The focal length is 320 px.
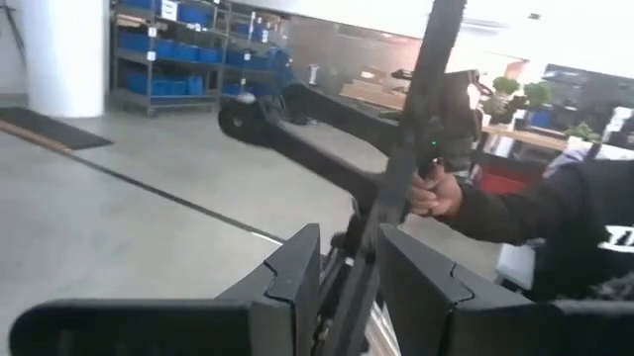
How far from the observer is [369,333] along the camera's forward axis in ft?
0.98

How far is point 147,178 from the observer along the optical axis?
2.72 meters

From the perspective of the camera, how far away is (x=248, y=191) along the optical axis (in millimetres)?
2907

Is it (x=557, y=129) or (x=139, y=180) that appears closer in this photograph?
(x=139, y=180)

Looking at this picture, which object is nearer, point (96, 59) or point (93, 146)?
point (93, 146)

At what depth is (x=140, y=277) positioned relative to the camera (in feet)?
5.41

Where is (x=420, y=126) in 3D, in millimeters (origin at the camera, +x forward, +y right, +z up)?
(222, 71, 37)

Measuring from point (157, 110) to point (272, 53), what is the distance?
1.90 meters

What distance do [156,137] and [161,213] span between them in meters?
1.81

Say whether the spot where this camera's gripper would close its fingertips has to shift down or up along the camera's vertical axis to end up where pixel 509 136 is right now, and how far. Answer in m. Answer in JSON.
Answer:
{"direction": "up", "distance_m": 0.329}

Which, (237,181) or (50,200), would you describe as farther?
(237,181)

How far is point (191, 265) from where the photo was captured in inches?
71.65

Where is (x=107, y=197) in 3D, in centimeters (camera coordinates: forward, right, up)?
(231.5, -153.0, -13.1)

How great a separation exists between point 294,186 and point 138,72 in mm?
2784

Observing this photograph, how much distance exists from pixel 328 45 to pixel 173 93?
2.27 meters

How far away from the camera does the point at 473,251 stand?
102.70 inches

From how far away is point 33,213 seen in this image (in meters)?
1.96

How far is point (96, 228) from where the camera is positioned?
194.8cm

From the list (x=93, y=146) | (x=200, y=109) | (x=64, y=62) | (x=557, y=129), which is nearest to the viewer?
(x=557, y=129)

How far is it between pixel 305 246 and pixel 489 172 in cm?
307.6

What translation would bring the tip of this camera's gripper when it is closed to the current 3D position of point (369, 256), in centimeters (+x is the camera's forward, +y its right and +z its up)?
(10.0, 2.3, -3.2)

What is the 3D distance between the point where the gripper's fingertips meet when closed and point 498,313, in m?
0.07

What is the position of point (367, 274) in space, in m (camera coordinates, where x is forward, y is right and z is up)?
(0.206, 0.031, -0.061)

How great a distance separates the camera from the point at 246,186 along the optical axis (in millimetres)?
2995

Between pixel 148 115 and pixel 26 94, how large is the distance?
1.32 m

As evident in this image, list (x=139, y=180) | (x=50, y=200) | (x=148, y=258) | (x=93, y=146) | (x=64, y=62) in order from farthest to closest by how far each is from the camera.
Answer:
(x=64, y=62)
(x=93, y=146)
(x=139, y=180)
(x=50, y=200)
(x=148, y=258)

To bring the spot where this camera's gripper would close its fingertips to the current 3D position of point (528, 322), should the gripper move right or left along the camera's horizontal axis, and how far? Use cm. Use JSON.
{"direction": "right", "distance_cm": 1.6}
